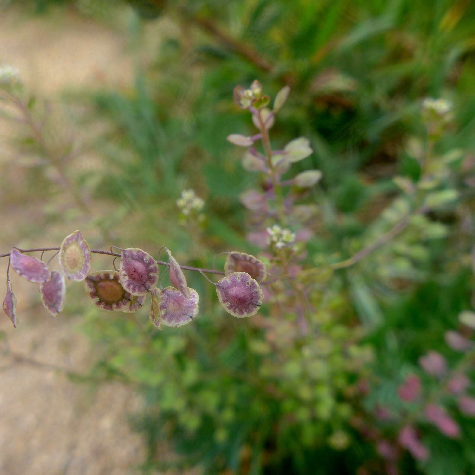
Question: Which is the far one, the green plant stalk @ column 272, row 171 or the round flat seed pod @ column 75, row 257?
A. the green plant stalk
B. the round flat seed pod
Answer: A. the green plant stalk

